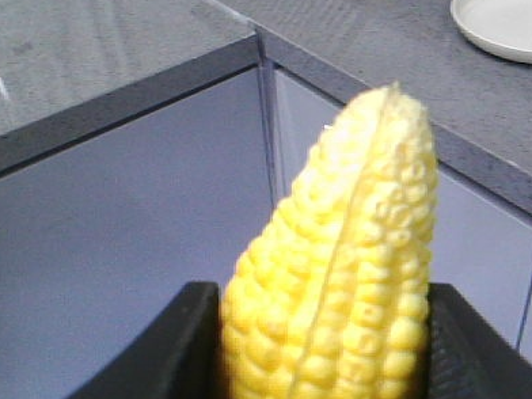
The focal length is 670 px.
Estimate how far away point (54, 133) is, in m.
0.77
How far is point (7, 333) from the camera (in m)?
0.90
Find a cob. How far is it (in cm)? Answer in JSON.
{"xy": [319, 365], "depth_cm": 9.5}
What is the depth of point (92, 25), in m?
0.84
